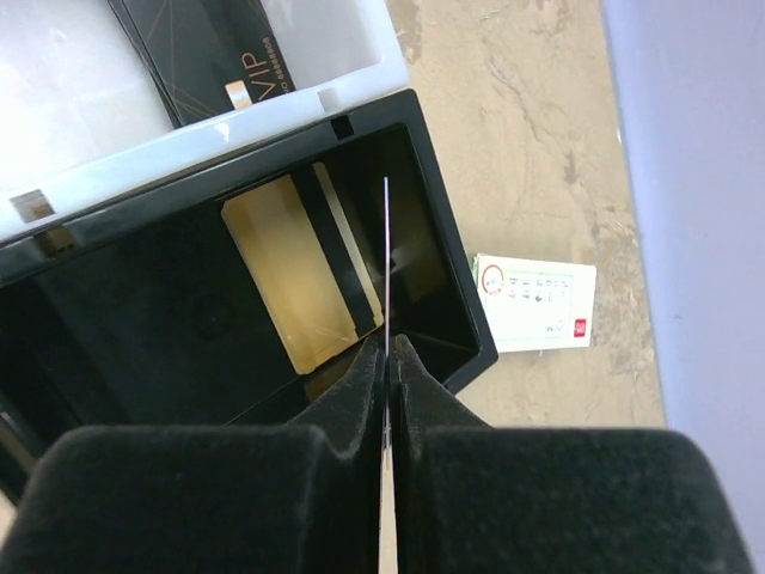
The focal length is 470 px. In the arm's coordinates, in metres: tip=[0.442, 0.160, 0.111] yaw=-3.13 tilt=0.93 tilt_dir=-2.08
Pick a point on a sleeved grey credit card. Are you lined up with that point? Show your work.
Sleeved grey credit card: pixel (210, 54)
Going straight down, the gripper lands at: (281, 307)
Error right in the image: about -0.029 m
Error up in the image: about 0.109 m
Image right, in the arm's axes = (cos(yaw), sin(yaw)) = (cos(-3.13), sin(-3.13)) = (-1.000, -0.012)
Image up, in the arm's axes = (-sin(yaw), cos(yaw)) = (0.012, -1.000)
Move = error right * image right + error up * image up = -0.029 * (-1.000, -0.012) + 0.109 * (0.012, -1.000) = (0.030, -0.109) m
Goal = tip + move = (0.442, 0.160) + (0.030, -0.109) = (0.472, 0.051) m
Distance to move = sqrt(0.030^2 + (-0.109)^2) = 0.113 m
Lined up (within 0.02 m)? 0.113 >= 0.02, so no
